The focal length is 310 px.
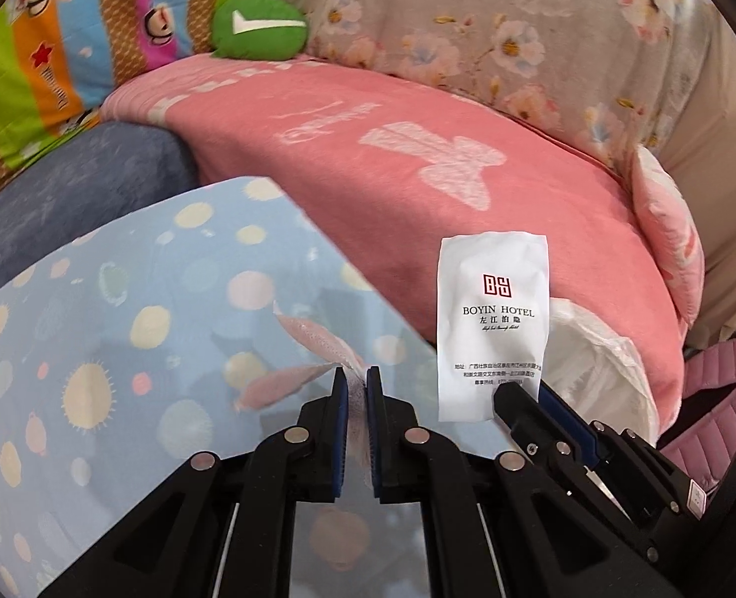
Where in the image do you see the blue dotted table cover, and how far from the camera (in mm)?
(107,351), 201 mm

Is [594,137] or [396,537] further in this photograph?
[594,137]

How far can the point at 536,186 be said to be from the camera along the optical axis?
47.0cm

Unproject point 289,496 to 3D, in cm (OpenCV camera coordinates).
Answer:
(-1.8, 4.7, 6.1)

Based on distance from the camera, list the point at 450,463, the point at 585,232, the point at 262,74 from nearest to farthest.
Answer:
the point at 450,463 → the point at 585,232 → the point at 262,74

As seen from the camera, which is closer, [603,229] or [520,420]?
[520,420]

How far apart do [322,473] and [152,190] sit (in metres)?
0.665

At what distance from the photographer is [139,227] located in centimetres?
29.7

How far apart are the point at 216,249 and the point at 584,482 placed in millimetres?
348

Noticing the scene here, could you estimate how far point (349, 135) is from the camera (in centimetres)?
42.7

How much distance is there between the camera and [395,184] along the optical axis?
0.370 metres

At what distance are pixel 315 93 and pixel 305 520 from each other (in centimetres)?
72.6

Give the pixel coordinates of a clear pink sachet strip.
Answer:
(320, 338)

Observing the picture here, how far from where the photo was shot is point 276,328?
25.9cm

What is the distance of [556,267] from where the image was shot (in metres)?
0.342

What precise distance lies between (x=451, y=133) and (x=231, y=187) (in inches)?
16.77

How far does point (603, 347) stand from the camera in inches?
12.53

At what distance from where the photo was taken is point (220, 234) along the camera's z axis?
31.3 cm

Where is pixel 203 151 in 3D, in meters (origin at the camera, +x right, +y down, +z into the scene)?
(-0.311, -0.281, 0.475)
